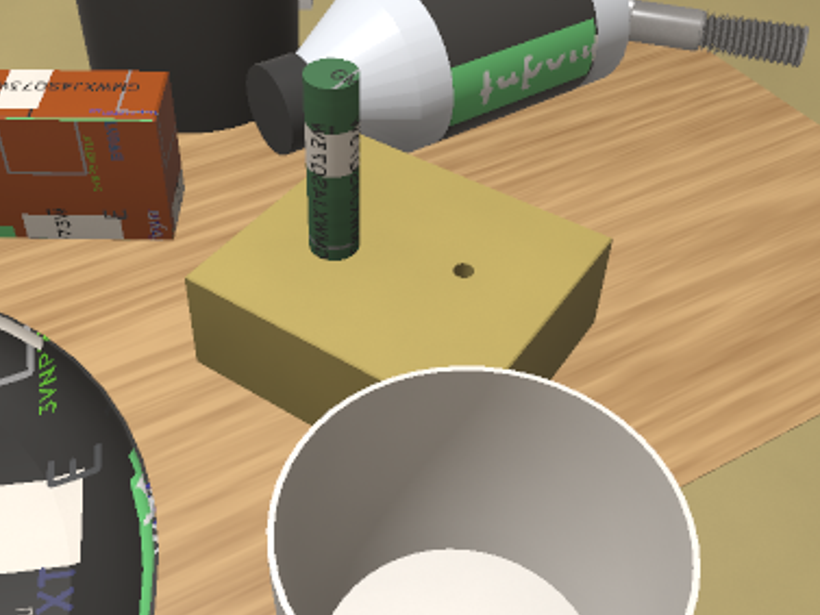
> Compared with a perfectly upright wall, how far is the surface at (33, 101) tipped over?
90 deg.
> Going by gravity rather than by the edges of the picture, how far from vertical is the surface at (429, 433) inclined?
3 deg.
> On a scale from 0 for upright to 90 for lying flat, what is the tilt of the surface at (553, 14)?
37 deg.
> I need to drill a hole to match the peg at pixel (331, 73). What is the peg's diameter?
14 millimeters.
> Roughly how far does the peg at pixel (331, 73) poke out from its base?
53 millimeters.
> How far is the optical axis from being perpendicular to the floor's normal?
45 deg.
